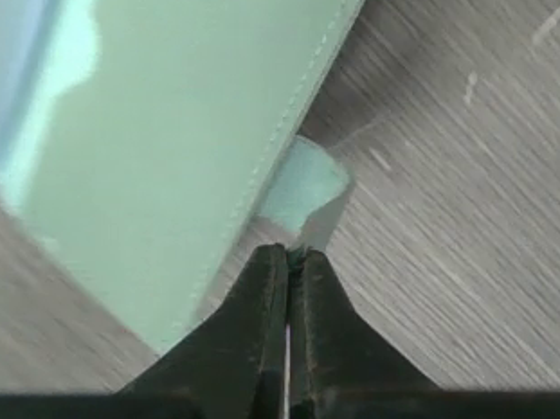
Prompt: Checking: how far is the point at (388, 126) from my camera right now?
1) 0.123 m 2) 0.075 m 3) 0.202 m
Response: 3)

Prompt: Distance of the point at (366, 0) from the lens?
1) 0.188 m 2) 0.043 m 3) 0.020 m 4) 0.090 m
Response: 1)

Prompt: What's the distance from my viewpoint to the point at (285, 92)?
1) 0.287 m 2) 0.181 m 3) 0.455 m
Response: 2)

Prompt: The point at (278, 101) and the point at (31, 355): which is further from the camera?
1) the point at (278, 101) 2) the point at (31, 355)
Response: 2)

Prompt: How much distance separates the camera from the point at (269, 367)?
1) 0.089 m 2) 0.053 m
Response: 1)

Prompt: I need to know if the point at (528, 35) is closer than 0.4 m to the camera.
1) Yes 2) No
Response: 1)

